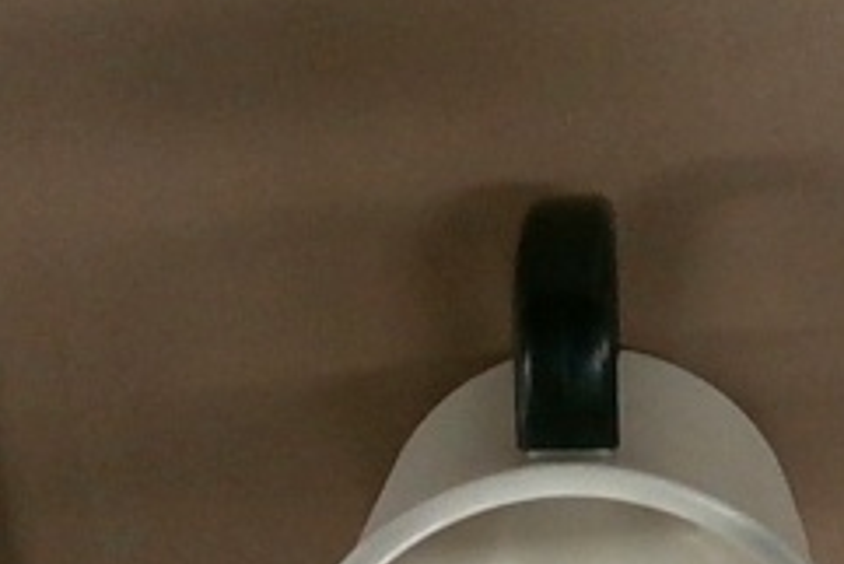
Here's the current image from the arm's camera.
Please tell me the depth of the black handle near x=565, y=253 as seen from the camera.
Around 22.3 centimeters.

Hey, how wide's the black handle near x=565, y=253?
It's about 1.6 centimeters across.

